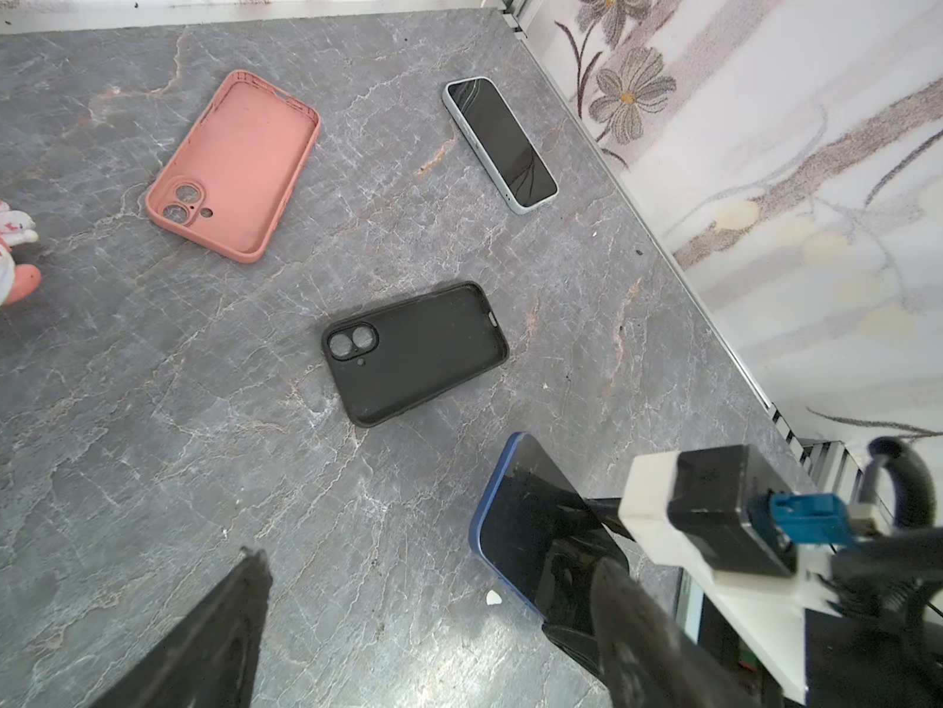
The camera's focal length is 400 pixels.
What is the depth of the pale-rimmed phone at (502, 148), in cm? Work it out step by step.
True size ≈ 15.3 cm
Opposite edges: (460, 80), (539, 206)
Apparent size = √((539 - 460)² + (206 - 80)²) = 149 px
Distance from the camera = focal length × true size / apparent size = 400 × 15.3 / 149 = 41.1 cm
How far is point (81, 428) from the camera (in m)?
0.21
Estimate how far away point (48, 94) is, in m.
0.26
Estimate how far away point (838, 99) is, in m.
0.40
